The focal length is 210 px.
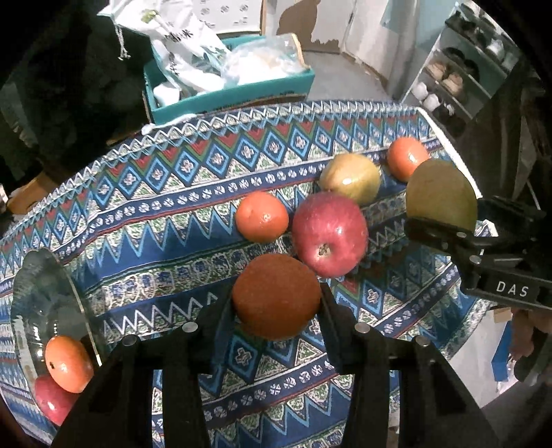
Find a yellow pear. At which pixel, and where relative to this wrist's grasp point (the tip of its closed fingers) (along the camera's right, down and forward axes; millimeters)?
(350, 177), offset (73, -87, 58)

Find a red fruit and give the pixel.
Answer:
(51, 401)

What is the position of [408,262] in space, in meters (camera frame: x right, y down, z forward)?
(0.165, 0.038, 0.222)

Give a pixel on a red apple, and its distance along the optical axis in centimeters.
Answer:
[329,232], 15.7 centimeters

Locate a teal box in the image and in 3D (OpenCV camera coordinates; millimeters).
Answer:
(234,92), at (-73, -256, 323)

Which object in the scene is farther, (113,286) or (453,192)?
(113,286)

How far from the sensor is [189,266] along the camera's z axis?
0.182 metres

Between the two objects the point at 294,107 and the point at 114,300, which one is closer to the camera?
the point at 114,300

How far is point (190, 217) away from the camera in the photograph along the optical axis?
0.201 meters

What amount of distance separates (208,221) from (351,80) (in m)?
1.405

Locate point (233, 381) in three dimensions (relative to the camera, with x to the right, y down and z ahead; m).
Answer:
(-0.036, 0.129, 0.147)

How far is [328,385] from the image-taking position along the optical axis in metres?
0.154

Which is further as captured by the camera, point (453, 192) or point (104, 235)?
point (104, 235)

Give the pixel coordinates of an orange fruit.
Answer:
(67,369)

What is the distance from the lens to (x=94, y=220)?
17.0cm

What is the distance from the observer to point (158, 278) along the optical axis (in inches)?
6.52

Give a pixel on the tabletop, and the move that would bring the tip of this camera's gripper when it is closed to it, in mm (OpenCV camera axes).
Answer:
(165,206), offset (-111, -61, 65)

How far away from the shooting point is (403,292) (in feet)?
0.667

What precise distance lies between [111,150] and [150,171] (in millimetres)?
78

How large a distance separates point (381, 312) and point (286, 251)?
12.2cm

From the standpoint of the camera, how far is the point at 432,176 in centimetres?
11.3

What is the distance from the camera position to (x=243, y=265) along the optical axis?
0.644ft

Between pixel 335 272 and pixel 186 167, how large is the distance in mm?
190
